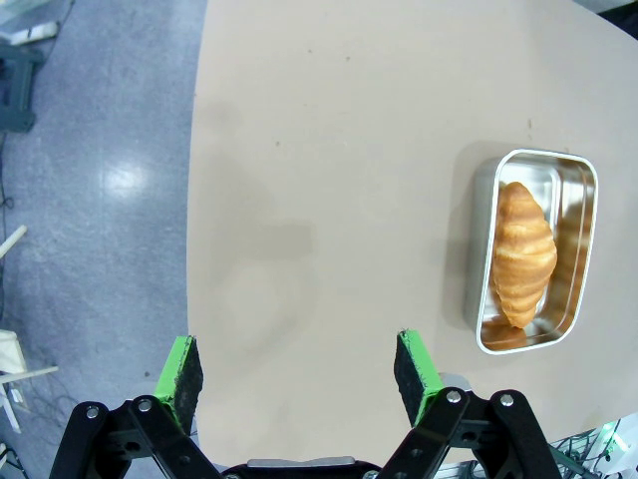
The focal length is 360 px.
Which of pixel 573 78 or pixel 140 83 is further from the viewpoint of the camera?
pixel 140 83

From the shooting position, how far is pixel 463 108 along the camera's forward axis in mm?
297

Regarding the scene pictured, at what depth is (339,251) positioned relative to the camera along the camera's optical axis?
322 millimetres

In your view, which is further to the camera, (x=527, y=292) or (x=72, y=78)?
(x=72, y=78)

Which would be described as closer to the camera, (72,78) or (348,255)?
(348,255)

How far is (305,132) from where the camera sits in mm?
295

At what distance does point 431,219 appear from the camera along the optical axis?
0.320 metres

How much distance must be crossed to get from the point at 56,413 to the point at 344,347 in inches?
71.39

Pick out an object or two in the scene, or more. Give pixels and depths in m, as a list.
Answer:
- bread [523, 254]: 0.289 m
- grey floor [121, 180]: 1.095 m

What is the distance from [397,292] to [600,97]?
0.329 metres

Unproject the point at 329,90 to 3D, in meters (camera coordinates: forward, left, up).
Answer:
(0.288, -0.009, 0.131)

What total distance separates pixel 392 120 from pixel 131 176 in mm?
1068

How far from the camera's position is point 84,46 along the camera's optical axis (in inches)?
38.01

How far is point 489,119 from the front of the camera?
30.0 cm

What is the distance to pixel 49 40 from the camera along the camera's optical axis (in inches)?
36.94

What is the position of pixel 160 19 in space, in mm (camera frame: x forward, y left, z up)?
(973, 534, 760)

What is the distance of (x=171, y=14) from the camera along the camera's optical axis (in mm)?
973

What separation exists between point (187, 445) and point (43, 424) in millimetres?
2114
